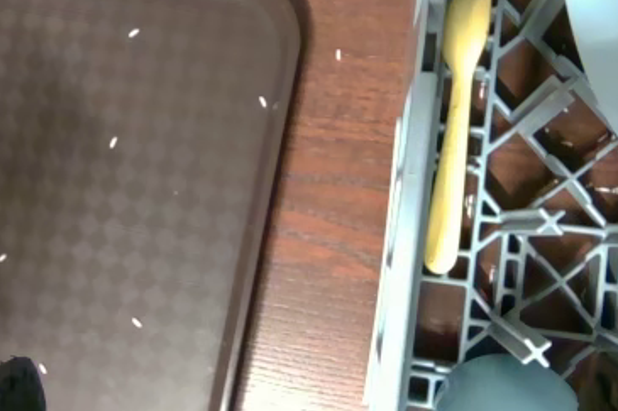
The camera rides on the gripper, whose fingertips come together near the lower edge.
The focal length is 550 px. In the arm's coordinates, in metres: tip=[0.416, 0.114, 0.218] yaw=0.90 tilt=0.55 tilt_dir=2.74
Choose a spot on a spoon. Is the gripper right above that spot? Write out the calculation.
Spoon: at (471, 2)
Where the gripper would land: (368, 301)
Error right in the picture: about 0.056 m
Error up in the picture: about 0.154 m
Picture right, in the arm's axes = (cos(yaw), sin(yaw)) = (cos(0.90), sin(0.90)) = (0.622, 0.783)
Picture up, in the arm's axes = (-sin(yaw), cos(yaw)) = (-0.783, 0.622)
Move = error right * picture right + error up * picture up = 0.056 * (0.622, 0.783) + 0.154 * (-0.783, 0.622) = (-0.086, 0.140) m
New position = tip + move = (0.416, 0.114) + (-0.086, 0.140) = (0.330, 0.254) m
Length of the move = sqrt((-0.086)^2 + 0.140^2) = 0.164 m
Lined up (within 0.02 m)? 0.164 >= 0.02, so no
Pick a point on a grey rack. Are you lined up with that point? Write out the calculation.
Grey rack: at (615, 290)
Where the gripper would land: (368, 301)
Error right in the picture: about 0.126 m
Error up in the picture: about 0.009 m
Picture right, in the arm's axes = (cos(yaw), sin(yaw)) = (cos(0.90), sin(0.90)) = (0.622, 0.783)
Picture up, in the arm's axes = (-sin(yaw), cos(yaw)) = (-0.783, 0.622)
Move = error right * picture right + error up * picture up = 0.126 * (0.622, 0.783) + 0.009 * (-0.783, 0.622) = (0.071, 0.104) m
New position = tip + move = (0.416, 0.114) + (0.071, 0.104) = (0.487, 0.218) m
Length of the move = sqrt(0.071^2 + 0.104^2) = 0.126 m
Lined up (within 0.02 m)? 0.126 >= 0.02, so no
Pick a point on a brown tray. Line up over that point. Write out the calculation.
Brown tray: at (61, 137)
Where the gripper would land: (368, 301)
Error right in the picture: about -0.193 m
Error up in the picture: about 0.101 m
Picture right, in the arm's axes = (cos(yaw), sin(yaw)) = (cos(0.90), sin(0.90)) = (0.622, 0.783)
Picture up, in the arm's axes = (-sin(yaw), cos(yaw)) = (-0.783, 0.622)
Move = error right * picture right + error up * picture up = -0.193 * (0.622, 0.783) + 0.101 * (-0.783, 0.622) = (-0.199, -0.088) m
New position = tip + move = (0.416, 0.114) + (-0.199, -0.088) = (0.217, 0.026) m
Length of the move = sqrt((-0.199)^2 + (-0.088)^2) = 0.218 m
Already lined up (within 0.02 m)? 0.218 >= 0.02, so no
